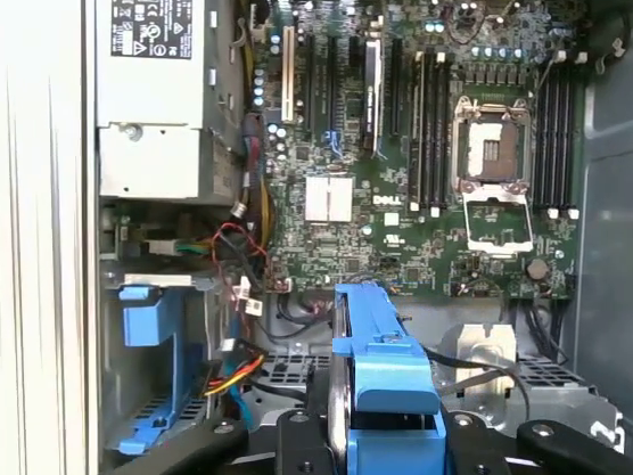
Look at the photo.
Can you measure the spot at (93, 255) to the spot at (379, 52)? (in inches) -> about 10.2 inches
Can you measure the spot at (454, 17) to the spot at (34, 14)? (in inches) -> about 16.1 inches
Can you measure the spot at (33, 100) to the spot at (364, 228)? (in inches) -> about 13.8 inches
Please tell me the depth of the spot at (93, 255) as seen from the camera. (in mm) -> about 288 millimeters
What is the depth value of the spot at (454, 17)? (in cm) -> about 42.2 centimeters
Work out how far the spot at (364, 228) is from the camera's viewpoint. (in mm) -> about 427 millimeters
